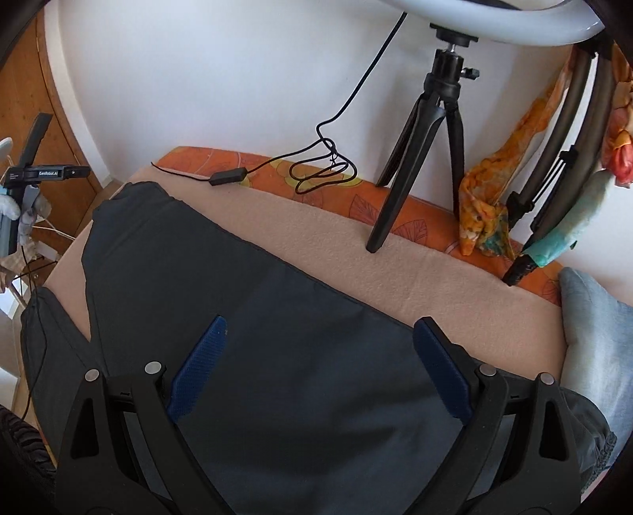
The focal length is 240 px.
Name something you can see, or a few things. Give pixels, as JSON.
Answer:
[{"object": "light blue folded jeans", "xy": [594, 337]}]

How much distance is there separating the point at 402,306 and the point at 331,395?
0.346ft

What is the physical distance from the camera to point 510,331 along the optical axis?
183 mm

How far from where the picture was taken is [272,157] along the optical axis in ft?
1.249

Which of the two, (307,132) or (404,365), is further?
(307,132)

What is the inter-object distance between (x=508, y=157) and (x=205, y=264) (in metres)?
0.343

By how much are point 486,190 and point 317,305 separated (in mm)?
211

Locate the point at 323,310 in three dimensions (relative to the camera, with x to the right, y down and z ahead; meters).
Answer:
(0.005, 0.053, 0.208)

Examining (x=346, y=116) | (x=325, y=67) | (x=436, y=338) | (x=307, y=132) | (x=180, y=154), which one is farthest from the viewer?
(x=180, y=154)

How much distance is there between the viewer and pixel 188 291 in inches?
8.59

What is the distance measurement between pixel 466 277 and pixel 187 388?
0.857 ft

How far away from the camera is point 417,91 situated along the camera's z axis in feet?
0.661

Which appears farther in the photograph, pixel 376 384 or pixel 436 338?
pixel 376 384

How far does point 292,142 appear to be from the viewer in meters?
0.337

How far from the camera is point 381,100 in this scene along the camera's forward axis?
0.743ft

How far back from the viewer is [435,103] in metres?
0.154

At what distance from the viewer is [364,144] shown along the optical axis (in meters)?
0.286

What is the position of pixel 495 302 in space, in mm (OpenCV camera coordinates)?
(190, 55, 205)
